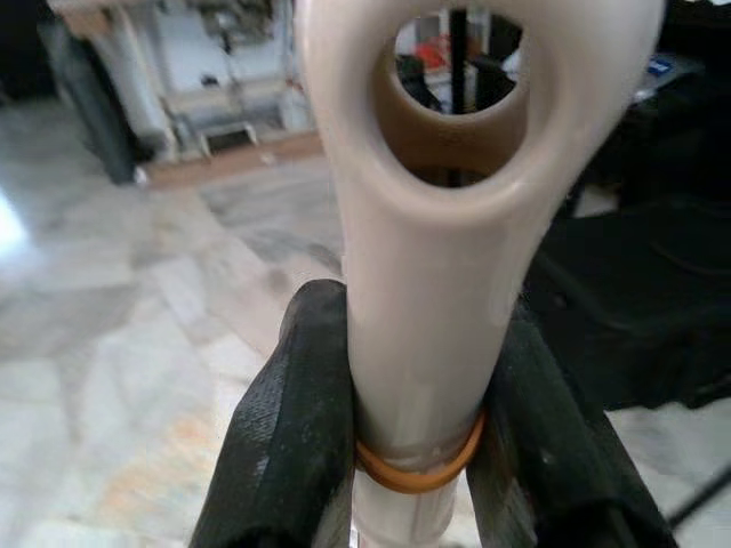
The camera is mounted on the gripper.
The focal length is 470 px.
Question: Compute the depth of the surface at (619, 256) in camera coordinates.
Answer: 920 mm

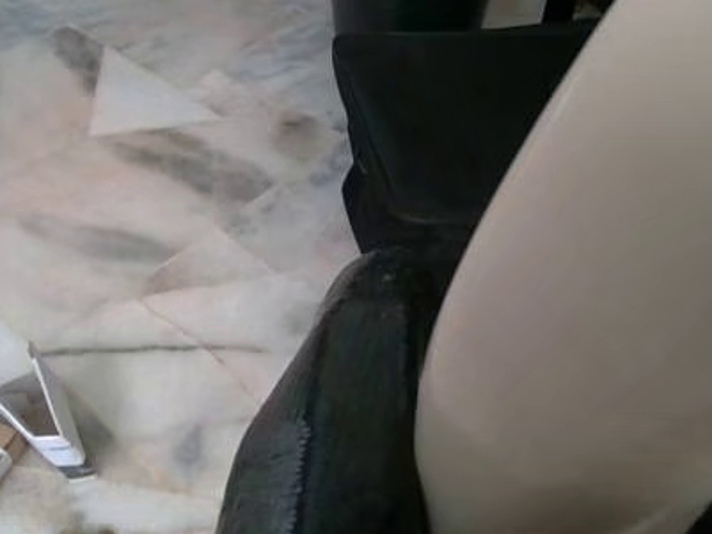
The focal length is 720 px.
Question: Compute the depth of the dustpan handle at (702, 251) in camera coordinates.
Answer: 53 mm

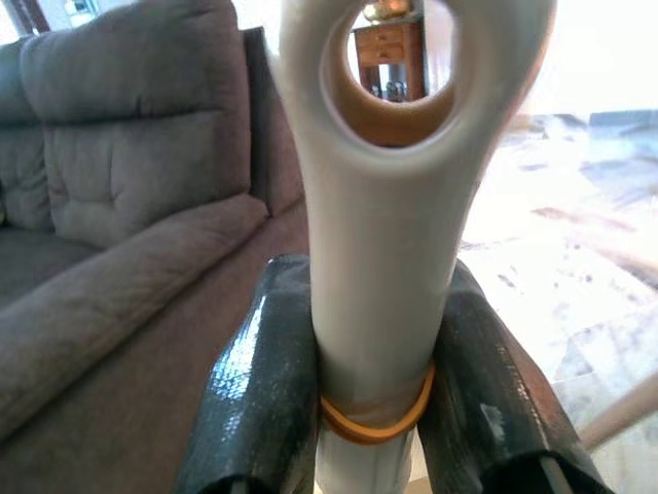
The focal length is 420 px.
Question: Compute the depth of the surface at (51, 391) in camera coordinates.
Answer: 534 mm

